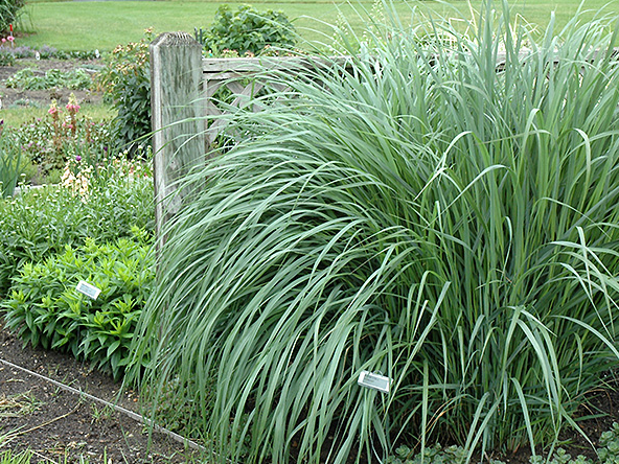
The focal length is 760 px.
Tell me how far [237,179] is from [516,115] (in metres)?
0.97

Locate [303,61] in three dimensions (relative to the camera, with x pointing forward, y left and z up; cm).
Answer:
(330, 2, 74)

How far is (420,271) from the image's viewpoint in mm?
2386

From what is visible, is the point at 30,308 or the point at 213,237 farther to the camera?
the point at 30,308

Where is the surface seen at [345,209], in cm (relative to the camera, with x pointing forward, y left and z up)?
(240, -11, 7)

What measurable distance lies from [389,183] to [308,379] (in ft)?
2.25

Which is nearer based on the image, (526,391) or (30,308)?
(526,391)

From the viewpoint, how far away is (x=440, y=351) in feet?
8.11

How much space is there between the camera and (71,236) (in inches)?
160

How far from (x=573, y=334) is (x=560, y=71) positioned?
34.6 inches

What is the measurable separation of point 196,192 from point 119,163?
243 cm

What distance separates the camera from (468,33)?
3.12 meters

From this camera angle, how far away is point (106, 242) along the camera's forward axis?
3.96m

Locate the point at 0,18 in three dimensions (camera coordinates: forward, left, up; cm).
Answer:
(1506, 596, 413)

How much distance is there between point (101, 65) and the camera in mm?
13365

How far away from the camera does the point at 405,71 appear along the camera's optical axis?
2810mm

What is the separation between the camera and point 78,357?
3.59 meters

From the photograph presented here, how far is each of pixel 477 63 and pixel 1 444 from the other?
2143 millimetres

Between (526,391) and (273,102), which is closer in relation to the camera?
(526,391)

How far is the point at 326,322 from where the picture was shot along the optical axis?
2.49 m

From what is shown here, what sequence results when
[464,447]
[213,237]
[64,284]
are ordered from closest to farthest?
[464,447] → [213,237] → [64,284]

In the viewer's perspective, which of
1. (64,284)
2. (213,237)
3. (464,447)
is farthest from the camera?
(64,284)

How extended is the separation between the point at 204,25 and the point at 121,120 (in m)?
14.9
